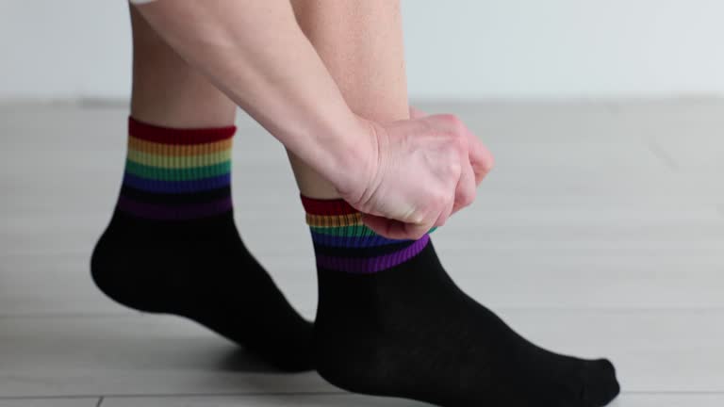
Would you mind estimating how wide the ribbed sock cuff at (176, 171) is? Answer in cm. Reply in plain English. The ribbed sock cuff at (176, 171) is roughly 9 cm across.
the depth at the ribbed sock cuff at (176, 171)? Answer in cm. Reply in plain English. Relative to the camera, the ribbed sock cuff at (176, 171) sits at a depth of 119 cm.
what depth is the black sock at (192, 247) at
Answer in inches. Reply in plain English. The distance between the lens and the black sock at (192, 247) is 47 in.
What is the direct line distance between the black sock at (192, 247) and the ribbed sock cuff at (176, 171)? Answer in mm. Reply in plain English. The black sock at (192, 247) and the ribbed sock cuff at (176, 171) are 63 mm apart.
